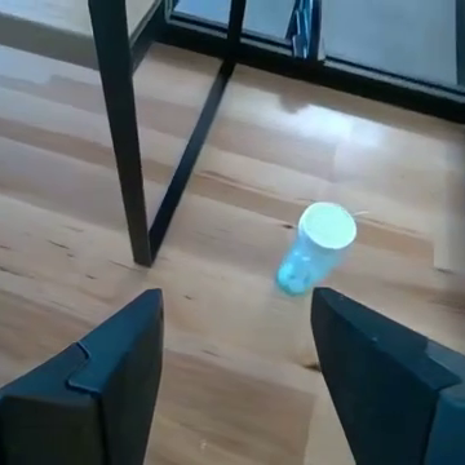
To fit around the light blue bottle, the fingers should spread 2.5cm.
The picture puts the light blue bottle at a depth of 19.8cm.
